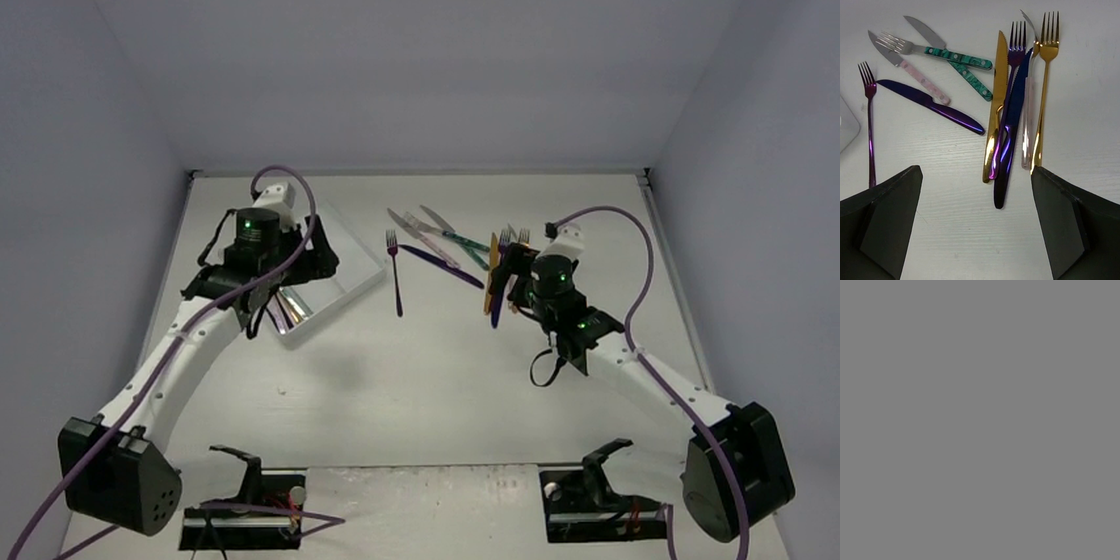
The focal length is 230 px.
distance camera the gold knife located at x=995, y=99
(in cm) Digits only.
30.5

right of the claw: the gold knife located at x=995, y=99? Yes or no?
Yes

